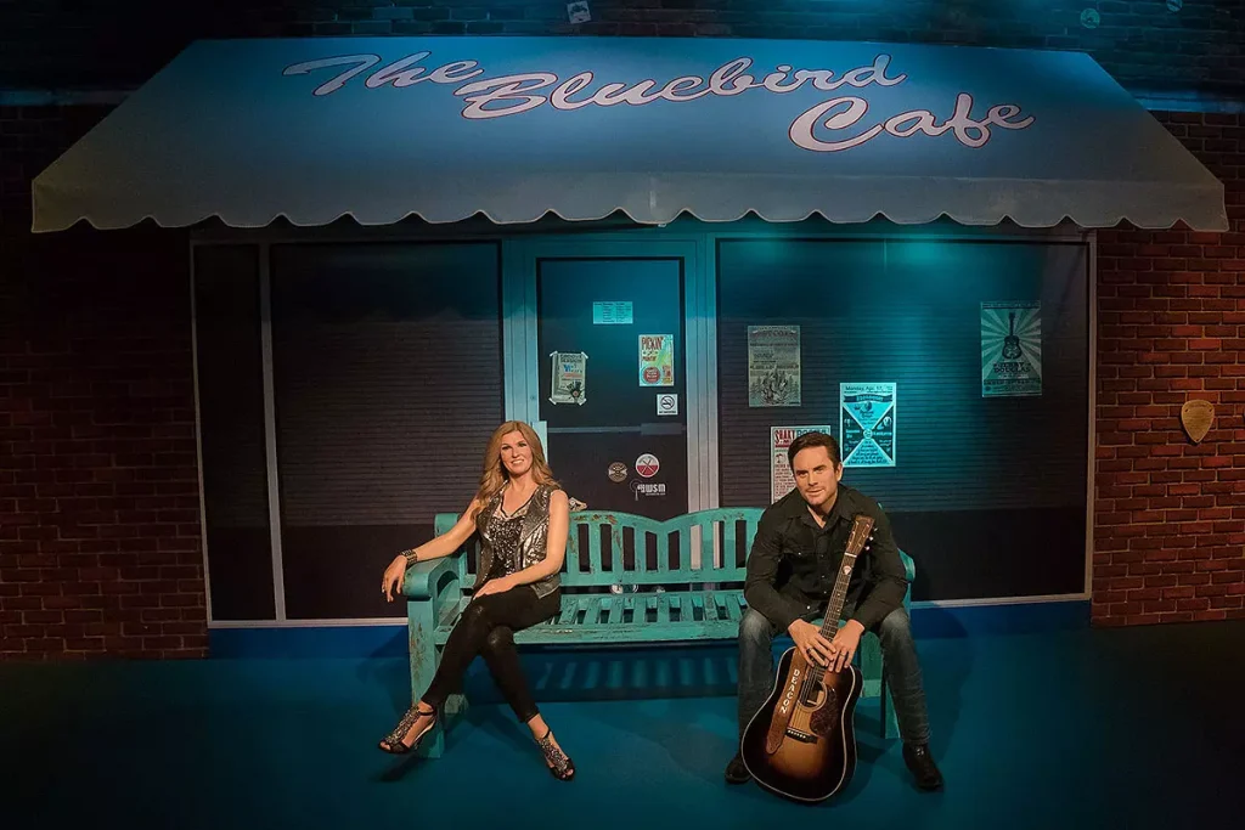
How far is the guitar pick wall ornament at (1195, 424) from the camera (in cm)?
505.5
